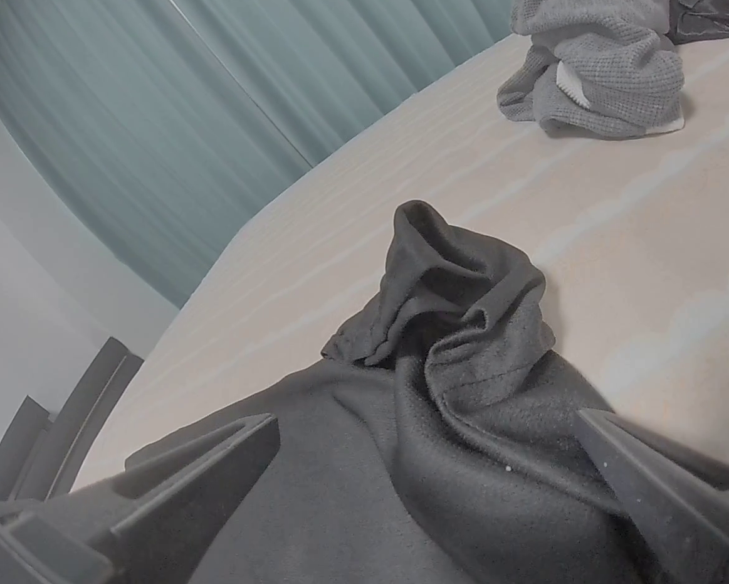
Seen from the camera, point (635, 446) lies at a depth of 5.9 cm.
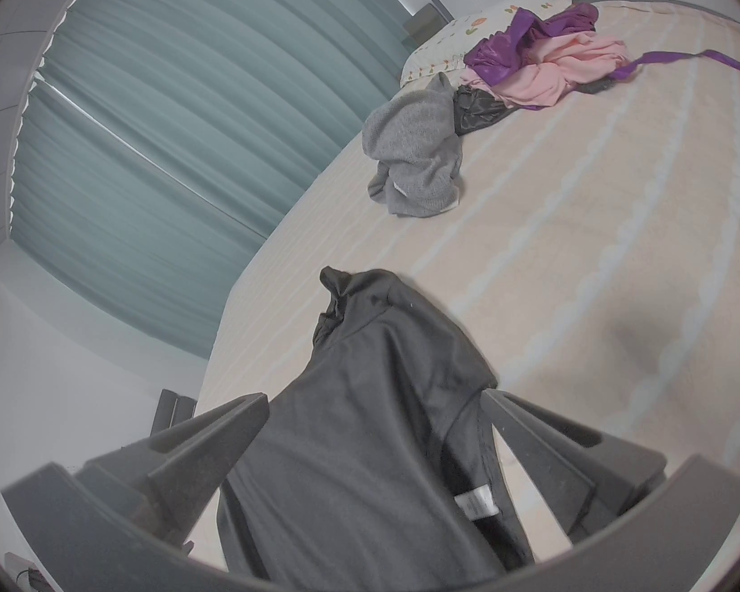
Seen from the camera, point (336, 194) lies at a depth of 63.9 cm.
